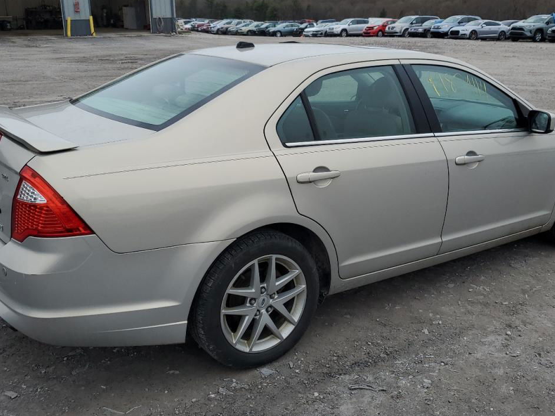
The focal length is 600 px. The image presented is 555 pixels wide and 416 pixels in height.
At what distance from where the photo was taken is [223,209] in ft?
9.22

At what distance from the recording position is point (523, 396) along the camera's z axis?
9.73 feet

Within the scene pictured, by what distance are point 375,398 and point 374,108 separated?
64.9 inches

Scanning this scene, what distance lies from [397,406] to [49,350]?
6.19 ft

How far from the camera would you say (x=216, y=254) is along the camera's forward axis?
2.80m

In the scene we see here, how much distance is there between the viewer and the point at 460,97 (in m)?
4.01

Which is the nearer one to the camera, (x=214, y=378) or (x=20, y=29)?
(x=214, y=378)

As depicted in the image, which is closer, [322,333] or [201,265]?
[201,265]

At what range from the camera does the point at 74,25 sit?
3285cm

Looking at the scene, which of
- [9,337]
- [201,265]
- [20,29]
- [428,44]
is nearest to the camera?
[201,265]

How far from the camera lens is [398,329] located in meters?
3.58

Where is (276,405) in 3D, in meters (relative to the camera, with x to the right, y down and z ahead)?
(-0.01, 0.95, 2.90)

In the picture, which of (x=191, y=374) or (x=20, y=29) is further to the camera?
(x=20, y=29)

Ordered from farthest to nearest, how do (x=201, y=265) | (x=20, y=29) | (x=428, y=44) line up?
(x=20, y=29) → (x=428, y=44) → (x=201, y=265)

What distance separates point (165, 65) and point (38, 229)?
5.46 feet

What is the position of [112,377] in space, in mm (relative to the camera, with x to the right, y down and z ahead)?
(-844, 867, 3112)

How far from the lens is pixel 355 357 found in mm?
3301

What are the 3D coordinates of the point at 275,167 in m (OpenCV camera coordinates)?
(-0.01, -0.20, 2.99)

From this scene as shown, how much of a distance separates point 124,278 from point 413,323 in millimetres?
1843

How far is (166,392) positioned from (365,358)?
1.08 meters

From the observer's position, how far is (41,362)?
3217mm

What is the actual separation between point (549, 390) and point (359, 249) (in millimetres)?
1204

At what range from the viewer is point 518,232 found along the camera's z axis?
4.28m
